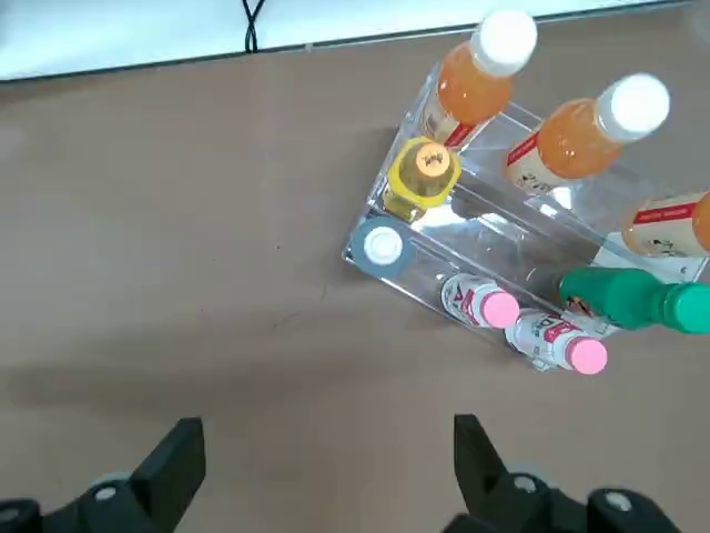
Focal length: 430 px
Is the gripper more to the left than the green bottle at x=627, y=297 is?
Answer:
Yes.
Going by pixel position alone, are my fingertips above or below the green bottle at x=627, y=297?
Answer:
Below.
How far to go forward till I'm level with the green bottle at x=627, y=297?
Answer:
276 millimetres.
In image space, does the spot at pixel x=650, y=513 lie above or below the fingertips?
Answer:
Below.
